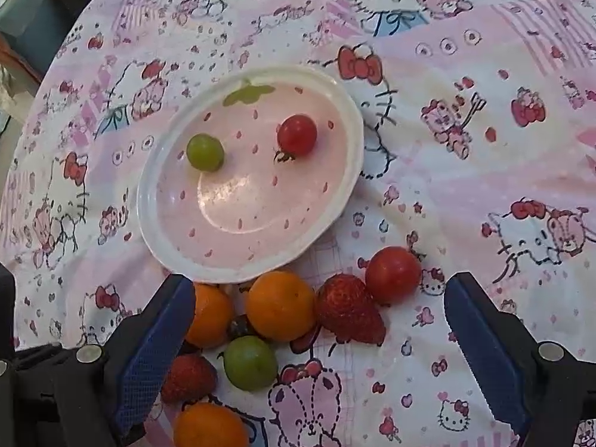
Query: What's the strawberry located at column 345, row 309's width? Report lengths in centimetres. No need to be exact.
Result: 3 cm
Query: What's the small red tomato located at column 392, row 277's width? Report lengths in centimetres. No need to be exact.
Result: 3 cm
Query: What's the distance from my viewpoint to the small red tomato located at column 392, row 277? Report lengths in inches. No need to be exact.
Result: 8 in
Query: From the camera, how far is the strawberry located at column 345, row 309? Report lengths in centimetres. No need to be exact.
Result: 19 cm
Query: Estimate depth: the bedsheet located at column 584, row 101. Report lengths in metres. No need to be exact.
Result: 0.21 m
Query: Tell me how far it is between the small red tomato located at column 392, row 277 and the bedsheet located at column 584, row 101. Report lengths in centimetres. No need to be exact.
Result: 18 cm
